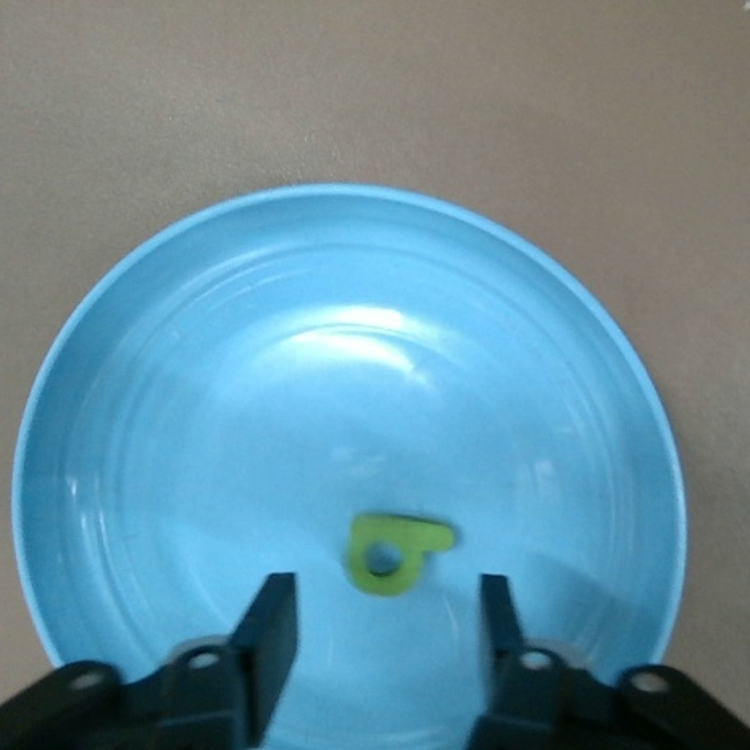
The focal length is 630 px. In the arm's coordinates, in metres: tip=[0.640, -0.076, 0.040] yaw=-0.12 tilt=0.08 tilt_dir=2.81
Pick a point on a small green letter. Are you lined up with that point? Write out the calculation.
Small green letter: pixel (392, 554)
Going straight down, the gripper lands at: (399, 584)
Gap right in the picture ≈ -0.002 m
Gap up in the picture ≈ 0.009 m
Picture right, in the arm's axes = (cos(yaw), sin(yaw)) = (cos(-0.12), sin(-0.12)) = (0.993, -0.120)
Picture up, in the arm's axes = (-sin(yaw), cos(yaw)) = (0.120, 0.993)
Move = gap right × picture right + gap up × picture up = -0.002 × (0.993, -0.120) + 0.009 × (0.120, 0.993) = (-0.001, 0.009) m
Goal = tip + move = (0.640, -0.076) + (-0.001, 0.009) = (0.639, -0.067) m
Distance to move = √((-0.001)² + 0.009²) = 0.009 m
Lined up (within 0.02 m)? 0.009 < 0.02, so yes
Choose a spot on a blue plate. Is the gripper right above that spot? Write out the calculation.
Blue plate: pixel (147, 454)
Going straight down, the gripper lands at: (399, 584)
Gap right in the picture ≈ -0.080 m
Gap up in the picture ≈ 0.042 m
Picture right, in the arm's axes = (cos(yaw), sin(yaw)) = (cos(-0.12), sin(-0.12)) = (0.993, -0.120)
Picture up, in the arm's axes = (-sin(yaw), cos(yaw)) = (0.120, 0.993)
Move = gap right × picture right + gap up × picture up = -0.080 × (0.993, -0.120) + 0.042 × (0.120, 0.993) = (-0.074, 0.051) m
Goal = tip + move = (0.640, -0.076) + (-0.074, 0.051) = (0.566, -0.025) m
Distance to move = √((-0.074)² + 0.051²) = 0.090 m
Lined up (within 0.02 m)? 0.090 ≥ 0.02, so no
